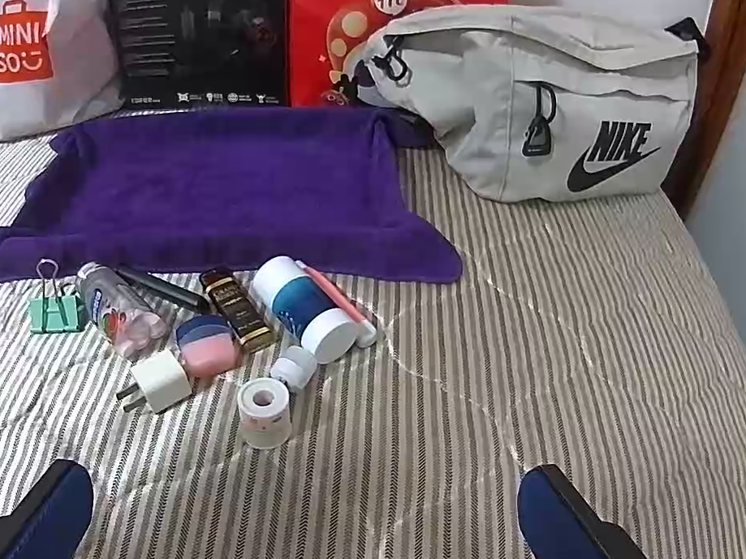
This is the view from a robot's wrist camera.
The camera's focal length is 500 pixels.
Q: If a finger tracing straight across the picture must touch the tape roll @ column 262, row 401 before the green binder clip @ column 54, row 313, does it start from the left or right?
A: right
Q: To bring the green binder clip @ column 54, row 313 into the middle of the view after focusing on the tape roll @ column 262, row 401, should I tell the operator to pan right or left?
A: left
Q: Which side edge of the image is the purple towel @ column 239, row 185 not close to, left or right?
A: right
